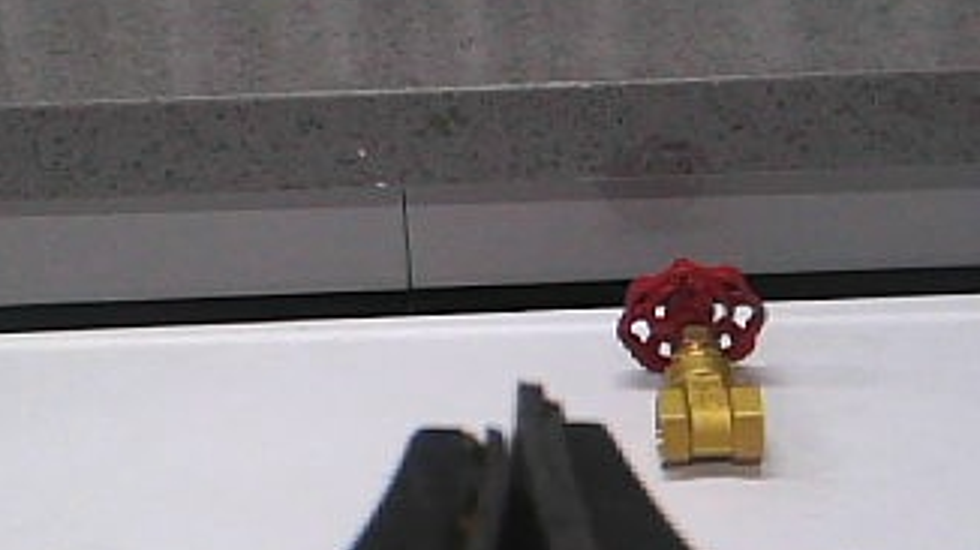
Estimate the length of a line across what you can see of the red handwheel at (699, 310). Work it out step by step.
Actual span ≈ 5.1 cm
Edges: (619, 322), (762, 301)
Apparent span = √((762 - 619)² + (322 - 301)²) = 145 px
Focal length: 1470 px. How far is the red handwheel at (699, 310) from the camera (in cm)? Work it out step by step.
Depth = focal length × actual span / apparent span = 1470 × 5.1 / 145 = 51.7 cm
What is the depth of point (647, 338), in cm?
53.1
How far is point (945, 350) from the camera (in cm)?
54.9
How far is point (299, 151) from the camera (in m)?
0.575
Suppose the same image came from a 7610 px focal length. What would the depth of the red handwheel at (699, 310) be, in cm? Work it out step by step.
Depth = focal length × actual span / apparent span = 7610 × 5.1 / 145 = 267.7 cm
